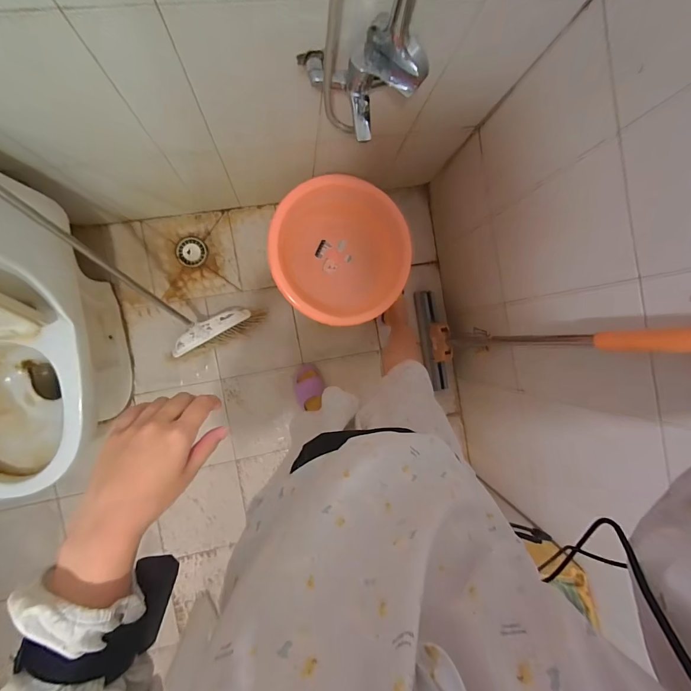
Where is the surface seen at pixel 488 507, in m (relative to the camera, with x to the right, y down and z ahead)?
(0.159, 0.180, 0.397)

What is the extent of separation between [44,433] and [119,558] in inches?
38.57

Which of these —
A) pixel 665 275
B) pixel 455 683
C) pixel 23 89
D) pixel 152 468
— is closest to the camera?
pixel 455 683

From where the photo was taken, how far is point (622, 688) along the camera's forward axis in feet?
0.59

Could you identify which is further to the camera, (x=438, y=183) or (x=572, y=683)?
(x=438, y=183)

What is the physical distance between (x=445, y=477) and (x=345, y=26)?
703mm

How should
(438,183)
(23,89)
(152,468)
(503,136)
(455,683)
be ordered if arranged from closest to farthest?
(455,683)
(152,468)
(23,89)
(503,136)
(438,183)

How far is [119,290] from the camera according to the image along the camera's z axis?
1.17m

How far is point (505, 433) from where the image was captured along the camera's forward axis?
3.363ft

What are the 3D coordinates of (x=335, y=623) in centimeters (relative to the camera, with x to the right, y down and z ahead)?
(-0.6, 16.7, 21.6)

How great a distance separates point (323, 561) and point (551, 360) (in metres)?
0.78

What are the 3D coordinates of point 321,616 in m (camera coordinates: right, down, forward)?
(-0.015, 0.165, 0.219)

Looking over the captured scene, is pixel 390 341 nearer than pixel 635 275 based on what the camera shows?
No

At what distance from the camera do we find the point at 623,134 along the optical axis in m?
0.59

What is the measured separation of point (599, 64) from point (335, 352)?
3.149 feet

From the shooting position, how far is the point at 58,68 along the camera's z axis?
25.16 inches

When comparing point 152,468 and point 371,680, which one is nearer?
point 371,680

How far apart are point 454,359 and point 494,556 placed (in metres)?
1.06

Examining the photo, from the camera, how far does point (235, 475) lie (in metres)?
1.24

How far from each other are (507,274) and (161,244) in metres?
1.08

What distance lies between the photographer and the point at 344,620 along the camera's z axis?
220mm

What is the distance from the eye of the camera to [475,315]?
3.699 ft

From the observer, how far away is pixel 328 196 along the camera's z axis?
0.89 m
